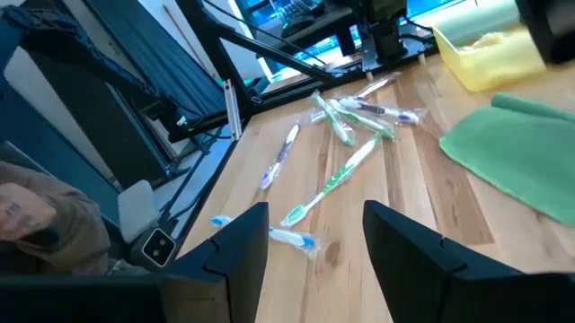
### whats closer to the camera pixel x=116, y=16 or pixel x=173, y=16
pixel x=116, y=16

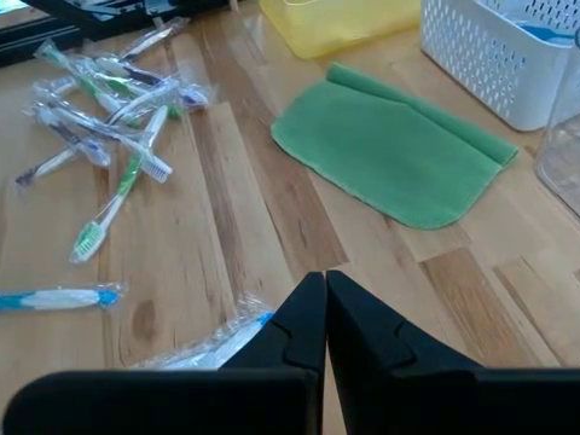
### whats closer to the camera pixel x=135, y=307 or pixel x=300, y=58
pixel x=135, y=307

